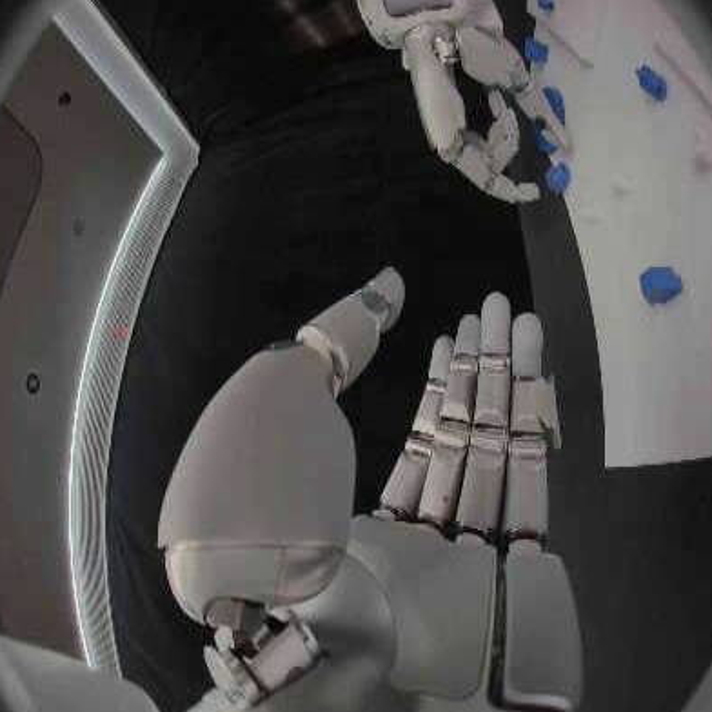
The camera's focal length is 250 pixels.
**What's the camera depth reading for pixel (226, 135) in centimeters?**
roughly 104.6 centimeters

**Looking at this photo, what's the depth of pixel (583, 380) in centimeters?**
roughly 18.9 centimeters

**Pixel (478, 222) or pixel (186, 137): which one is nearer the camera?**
pixel (478, 222)

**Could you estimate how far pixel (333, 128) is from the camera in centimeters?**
roughly 83.9 centimeters

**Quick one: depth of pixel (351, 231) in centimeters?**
roughly 66.9 centimeters

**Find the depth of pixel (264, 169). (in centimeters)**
roughly 85.2 centimeters

